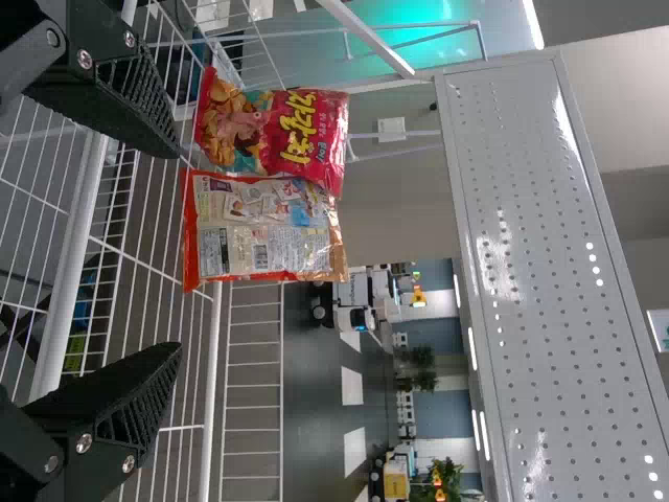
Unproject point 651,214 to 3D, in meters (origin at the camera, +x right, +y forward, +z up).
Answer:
(1.447, 1.888, 0.156)

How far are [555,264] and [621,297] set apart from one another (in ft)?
0.266

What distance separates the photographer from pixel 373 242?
6.844 ft

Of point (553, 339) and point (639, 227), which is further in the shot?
point (639, 227)

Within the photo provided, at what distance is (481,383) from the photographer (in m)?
0.479

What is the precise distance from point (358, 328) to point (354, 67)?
10.316 feet

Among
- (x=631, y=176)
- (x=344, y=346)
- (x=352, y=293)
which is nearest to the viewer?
(x=631, y=176)

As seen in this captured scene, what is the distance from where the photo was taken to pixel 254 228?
20.64 inches

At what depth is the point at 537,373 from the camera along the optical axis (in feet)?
1.551

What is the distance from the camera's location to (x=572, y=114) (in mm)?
580

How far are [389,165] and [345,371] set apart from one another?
4.965m

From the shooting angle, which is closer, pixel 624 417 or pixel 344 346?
pixel 624 417

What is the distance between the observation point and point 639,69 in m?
1.673

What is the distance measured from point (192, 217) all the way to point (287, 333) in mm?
3703

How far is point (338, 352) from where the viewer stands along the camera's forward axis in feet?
19.378

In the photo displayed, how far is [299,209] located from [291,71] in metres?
1.673

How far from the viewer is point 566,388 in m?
0.462

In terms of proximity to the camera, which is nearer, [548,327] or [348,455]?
[548,327]

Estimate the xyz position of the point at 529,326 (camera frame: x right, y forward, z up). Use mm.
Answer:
(228, 493, -94)

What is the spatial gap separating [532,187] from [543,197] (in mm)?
19

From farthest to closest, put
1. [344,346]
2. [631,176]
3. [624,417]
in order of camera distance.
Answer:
[344,346]
[631,176]
[624,417]

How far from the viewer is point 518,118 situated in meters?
0.591

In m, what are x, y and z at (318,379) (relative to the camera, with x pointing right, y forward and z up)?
(-0.247, 4.860, -1.545)
